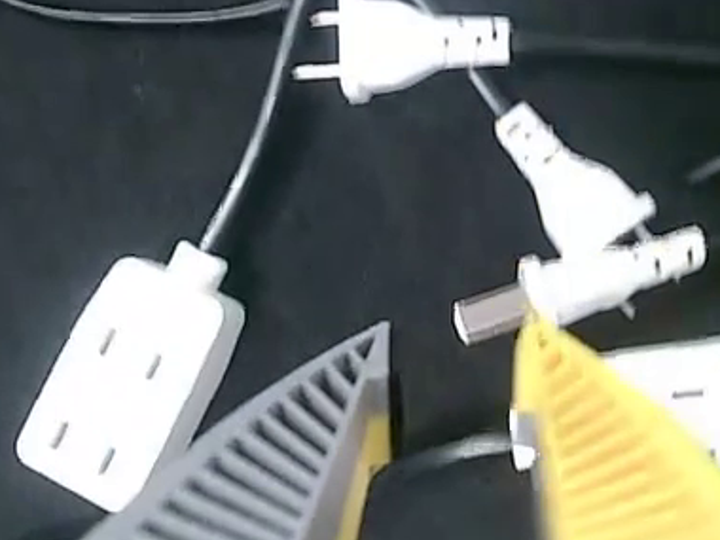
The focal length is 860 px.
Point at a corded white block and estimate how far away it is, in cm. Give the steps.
Location: (143, 364)
Endpoints: (74, 491), (200, 253)
Size in pixels = √((200 − 74)² + (491 − 253)²) = 269 px
Actual size ≈ 5.6 cm
Distance from the camera = focal length × actual size / size in pixels = 860 × 5.6 / 269 = 17.9 cm
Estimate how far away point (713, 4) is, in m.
0.197
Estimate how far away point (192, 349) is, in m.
0.183
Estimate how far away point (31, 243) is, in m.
0.207
